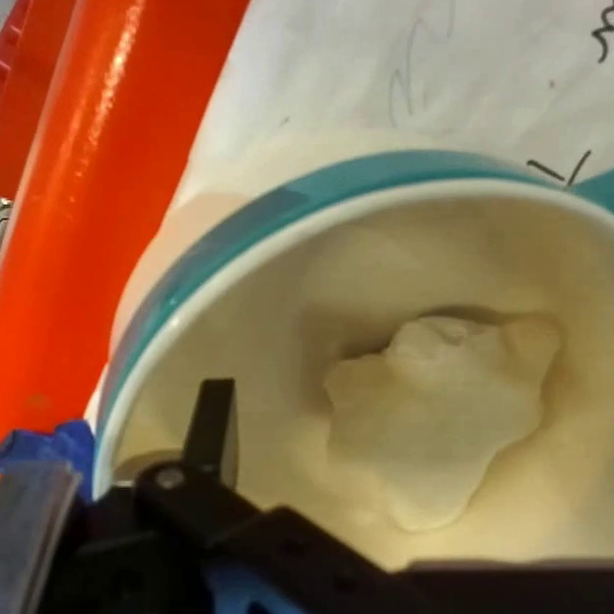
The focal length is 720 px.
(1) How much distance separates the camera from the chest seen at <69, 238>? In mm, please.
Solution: That's 176 mm.
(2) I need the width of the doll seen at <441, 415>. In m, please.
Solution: Around 0.059 m across.
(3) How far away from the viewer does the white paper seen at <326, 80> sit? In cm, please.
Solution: Around 16.2 cm.
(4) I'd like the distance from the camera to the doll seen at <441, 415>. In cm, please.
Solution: Around 18.6 cm.
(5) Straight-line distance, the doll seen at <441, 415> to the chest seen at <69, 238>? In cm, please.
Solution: ~10.3 cm
